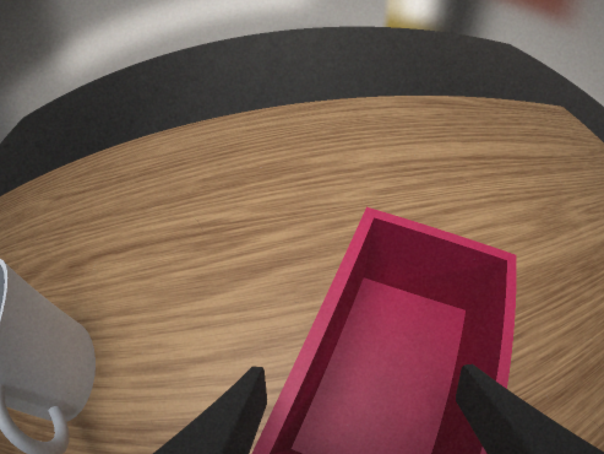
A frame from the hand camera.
The camera sees the bin at (396, 373) at a depth of 0.143 meters.
Point (109, 211) appears at a camera distance of 0.254 meters.
From the camera's viewpoint, the farther of point (418, 136) and the mug at (43, 347) is point (418, 136).
Of the pair point (273, 266) and point (390, 253), the one farther out is point (273, 266).
The z-distance from the camera to point (74, 335) is 0.149 meters.
Point (97, 333) is at a depth of 0.173 meters.
From the mug at (43, 347) to point (97, 333) it is 0.059 meters.
In this image, the depth of point (596, 327) is roughly 0.134 meters.
